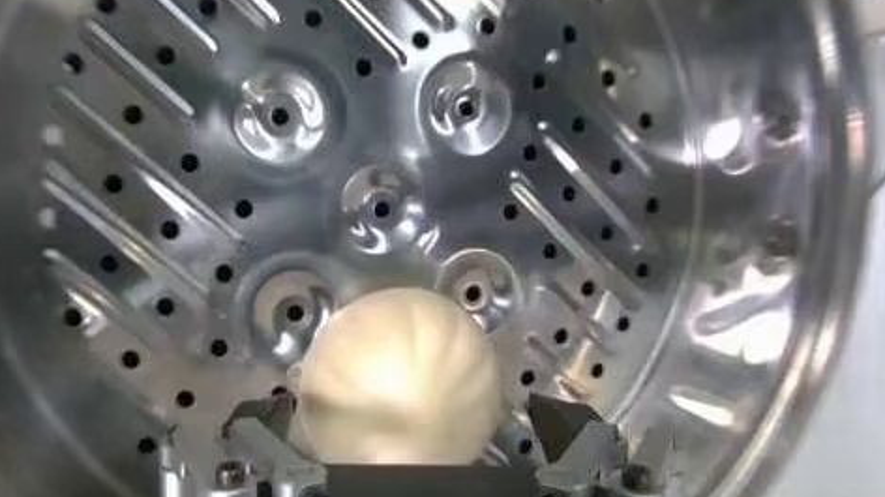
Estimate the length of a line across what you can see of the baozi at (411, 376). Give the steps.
Real size ~ 8.1 cm
Opposite edges: (295, 376), (499, 376)
Apparent size = 499 - 295 = 204 px
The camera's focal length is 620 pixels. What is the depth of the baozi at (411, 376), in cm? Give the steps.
Distance from the camera = focal length * real size / apparent size = 620 * 8.1 / 204 = 24.6 cm
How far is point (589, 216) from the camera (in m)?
0.258
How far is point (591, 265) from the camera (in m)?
0.260
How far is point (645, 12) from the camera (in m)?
0.250
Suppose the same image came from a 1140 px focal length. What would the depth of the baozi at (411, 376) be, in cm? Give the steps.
Distance from the camera = focal length * real size / apparent size = 1140 * 8.1 / 204 = 45.3 cm
